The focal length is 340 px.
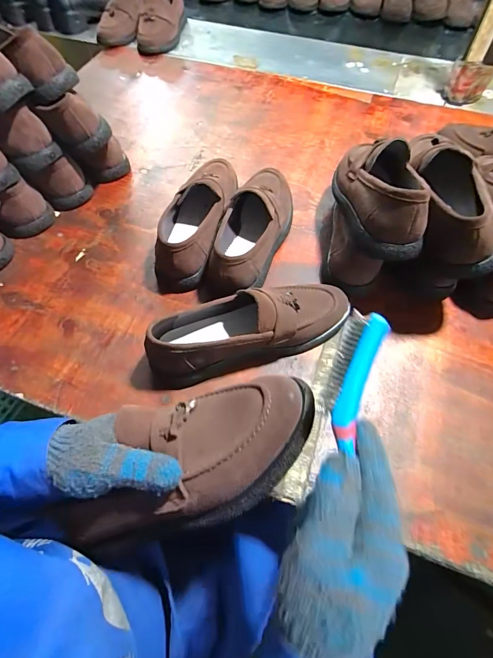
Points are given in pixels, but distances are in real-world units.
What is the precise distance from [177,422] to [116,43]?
104.8 centimetres

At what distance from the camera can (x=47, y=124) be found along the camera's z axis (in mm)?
507

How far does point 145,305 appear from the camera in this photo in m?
0.500

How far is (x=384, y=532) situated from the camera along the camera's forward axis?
0.202 meters

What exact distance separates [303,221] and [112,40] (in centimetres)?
75.6

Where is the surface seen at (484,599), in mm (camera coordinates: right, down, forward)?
(486, 552, 690)

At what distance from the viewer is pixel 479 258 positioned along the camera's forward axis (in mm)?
386

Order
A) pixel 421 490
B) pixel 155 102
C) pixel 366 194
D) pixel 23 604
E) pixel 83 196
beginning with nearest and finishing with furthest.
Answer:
pixel 23 604 < pixel 421 490 < pixel 366 194 < pixel 83 196 < pixel 155 102

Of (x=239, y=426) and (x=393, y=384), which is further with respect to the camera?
(x=393, y=384)

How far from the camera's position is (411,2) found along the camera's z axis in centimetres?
100.9

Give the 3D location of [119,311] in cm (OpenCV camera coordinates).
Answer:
(-18.6, -2.6, 49.4)

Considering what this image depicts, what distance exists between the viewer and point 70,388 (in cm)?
42.7

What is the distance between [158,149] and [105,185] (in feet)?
0.458

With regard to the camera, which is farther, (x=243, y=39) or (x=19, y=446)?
(x=243, y=39)

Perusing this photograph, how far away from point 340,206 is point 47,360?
0.470 m

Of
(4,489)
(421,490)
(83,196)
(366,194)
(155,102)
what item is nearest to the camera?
(4,489)

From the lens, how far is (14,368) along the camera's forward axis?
17.48 inches

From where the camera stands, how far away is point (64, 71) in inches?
19.63

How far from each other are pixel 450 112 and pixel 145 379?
2.787ft

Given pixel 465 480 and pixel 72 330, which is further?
pixel 72 330

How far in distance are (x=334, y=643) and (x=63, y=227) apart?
2.081ft

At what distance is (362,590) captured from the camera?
0.603 ft

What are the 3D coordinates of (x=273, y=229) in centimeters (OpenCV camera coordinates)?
(4.0, -14.8, 50.7)
